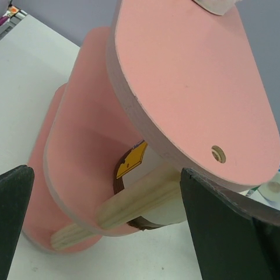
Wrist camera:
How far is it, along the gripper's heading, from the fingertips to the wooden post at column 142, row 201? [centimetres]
1.8 cm.
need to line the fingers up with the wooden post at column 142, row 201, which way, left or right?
Right.
